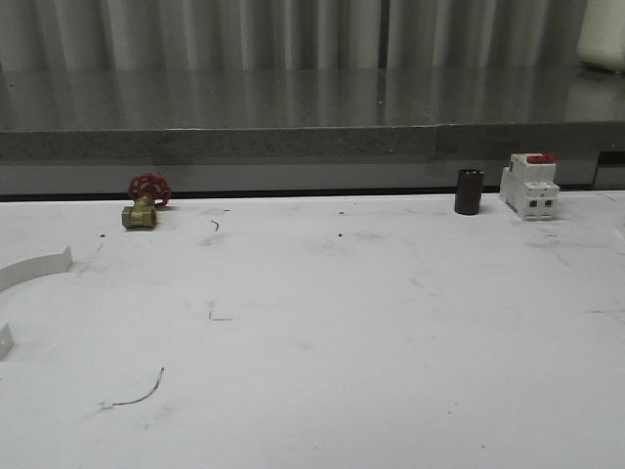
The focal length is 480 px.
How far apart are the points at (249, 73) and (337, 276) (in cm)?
88.7
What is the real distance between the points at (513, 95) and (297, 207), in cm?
92.8
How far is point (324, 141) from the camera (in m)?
0.62
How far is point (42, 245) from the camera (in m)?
0.54
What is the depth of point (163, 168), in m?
0.65
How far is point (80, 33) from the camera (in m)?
1.20
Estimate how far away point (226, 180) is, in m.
0.66
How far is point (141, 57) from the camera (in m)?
1.21
